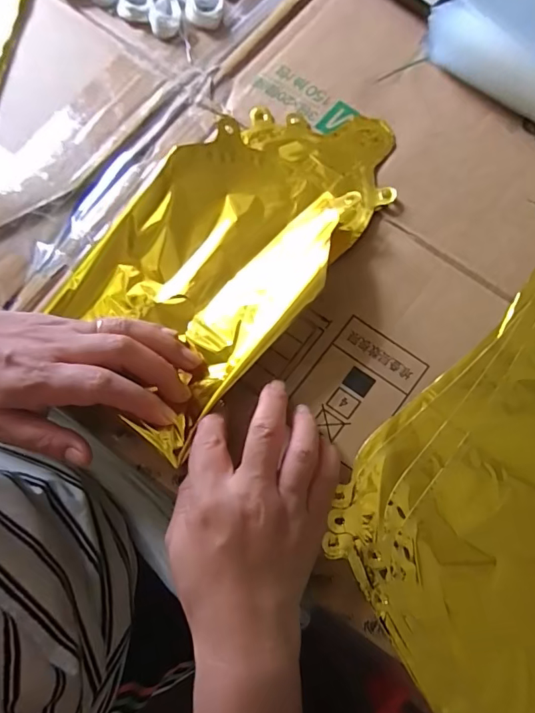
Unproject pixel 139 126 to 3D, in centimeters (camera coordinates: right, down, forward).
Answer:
(-9.0, -16.5, 41.4)

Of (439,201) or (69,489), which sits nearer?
(439,201)

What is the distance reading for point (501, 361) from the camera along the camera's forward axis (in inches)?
11.28

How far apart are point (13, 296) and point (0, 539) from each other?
17.4cm

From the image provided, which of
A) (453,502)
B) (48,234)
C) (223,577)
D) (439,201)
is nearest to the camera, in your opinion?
(223,577)

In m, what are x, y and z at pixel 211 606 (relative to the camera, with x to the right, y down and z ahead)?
(-0.029, 0.131, 0.219)

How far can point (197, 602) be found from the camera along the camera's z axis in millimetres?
222

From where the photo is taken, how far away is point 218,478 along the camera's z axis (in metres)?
0.245

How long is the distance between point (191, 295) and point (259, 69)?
0.202 metres

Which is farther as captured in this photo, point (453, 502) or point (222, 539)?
point (453, 502)

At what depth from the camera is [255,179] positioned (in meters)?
0.366

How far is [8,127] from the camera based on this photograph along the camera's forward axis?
0.426m

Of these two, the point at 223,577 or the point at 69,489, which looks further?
the point at 69,489

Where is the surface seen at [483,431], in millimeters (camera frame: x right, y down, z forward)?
(143, 50, 271)

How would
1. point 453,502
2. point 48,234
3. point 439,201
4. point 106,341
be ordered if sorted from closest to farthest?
1. point 453,502
2. point 106,341
3. point 439,201
4. point 48,234

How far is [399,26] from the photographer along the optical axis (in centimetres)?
42.6

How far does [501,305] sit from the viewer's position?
30.7 centimetres

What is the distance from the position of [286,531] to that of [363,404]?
0.106 metres

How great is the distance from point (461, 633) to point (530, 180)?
336 mm

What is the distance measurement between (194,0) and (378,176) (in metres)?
0.216

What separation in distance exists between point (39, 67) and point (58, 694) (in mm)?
475

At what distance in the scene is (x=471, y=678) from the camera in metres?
0.215

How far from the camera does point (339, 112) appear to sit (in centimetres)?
39.6
